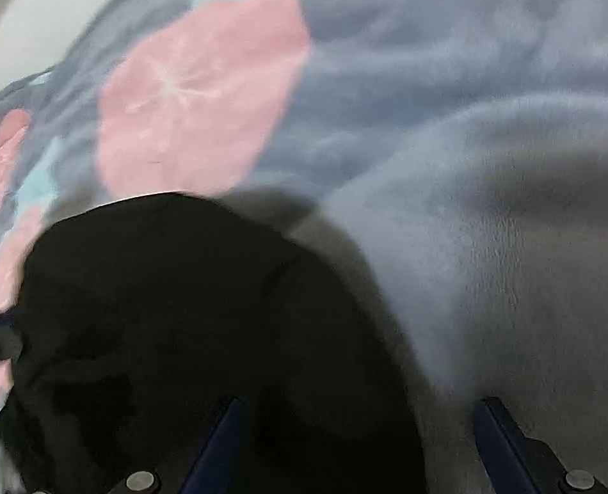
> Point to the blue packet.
not in frame
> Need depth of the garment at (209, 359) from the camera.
0.142m
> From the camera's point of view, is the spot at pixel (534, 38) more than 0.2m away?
no
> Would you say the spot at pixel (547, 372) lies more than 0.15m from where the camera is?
no
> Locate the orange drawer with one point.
not in the image
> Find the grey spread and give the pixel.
(585, 192)
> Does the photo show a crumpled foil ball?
no
